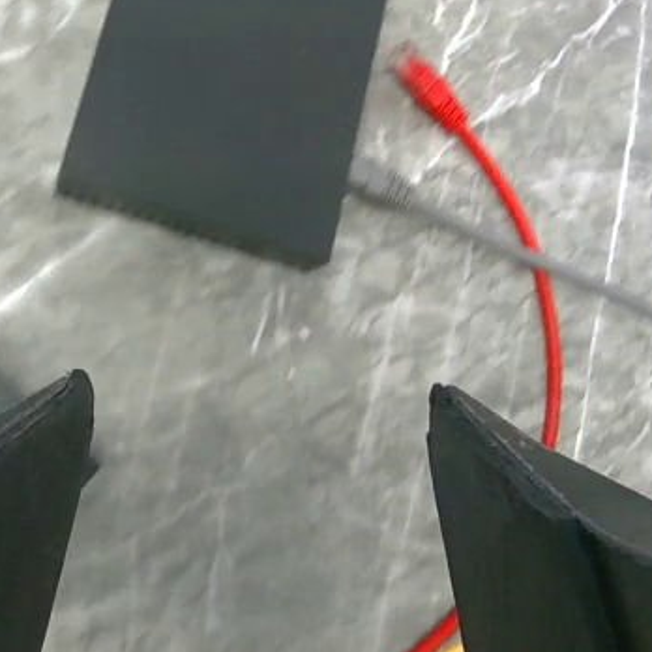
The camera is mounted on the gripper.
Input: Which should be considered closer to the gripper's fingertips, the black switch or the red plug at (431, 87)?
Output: the black switch
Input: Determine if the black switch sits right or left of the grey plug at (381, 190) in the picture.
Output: left
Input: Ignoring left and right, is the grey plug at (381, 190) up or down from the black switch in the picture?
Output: down
